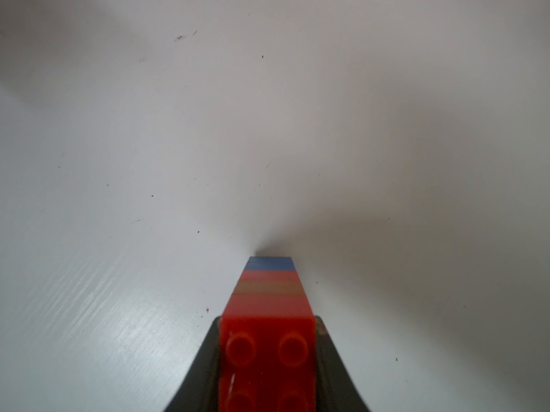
range the surface at (48,248) to the surface at (441,44): 366 mm
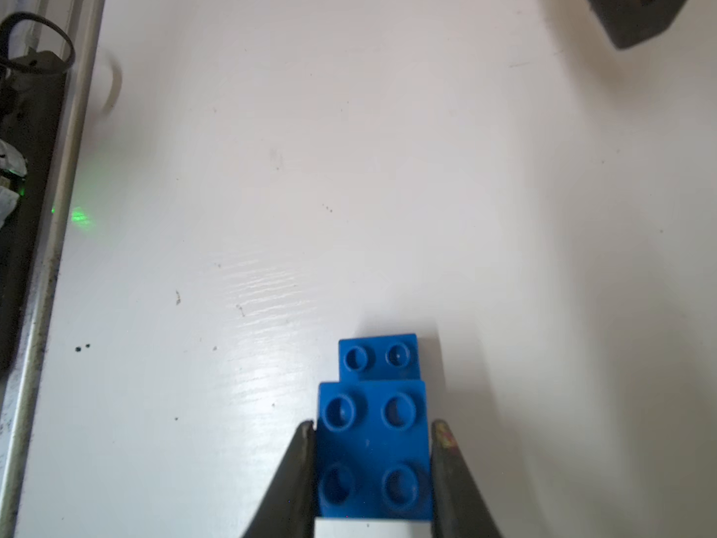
range the surface at (673,312) to the surface at (28,299): 305 mm
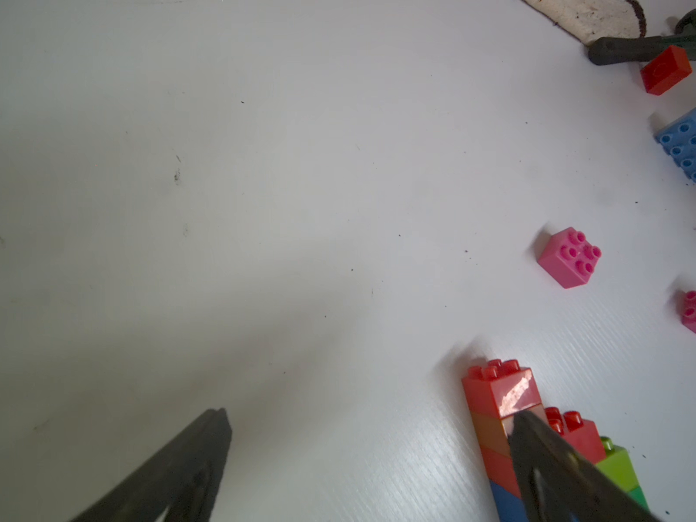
range the surface at (303,80) to the surface at (543,103): 234 mm
